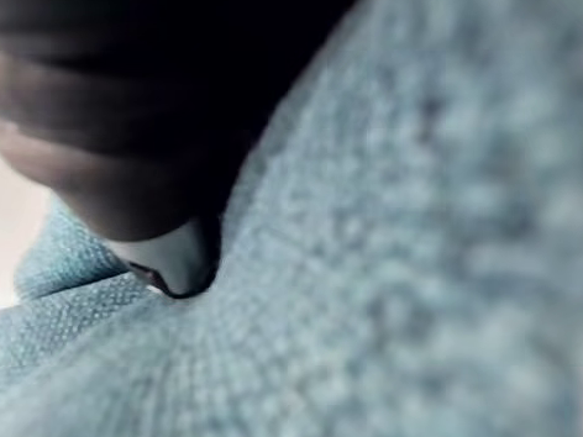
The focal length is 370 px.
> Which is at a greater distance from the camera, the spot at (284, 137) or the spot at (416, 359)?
The spot at (284, 137).
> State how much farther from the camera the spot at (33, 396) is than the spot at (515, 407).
4.0 cm.
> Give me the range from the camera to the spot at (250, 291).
6.8 cm.
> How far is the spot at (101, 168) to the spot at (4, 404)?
6.2 cm.
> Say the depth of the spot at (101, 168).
6.6 cm.
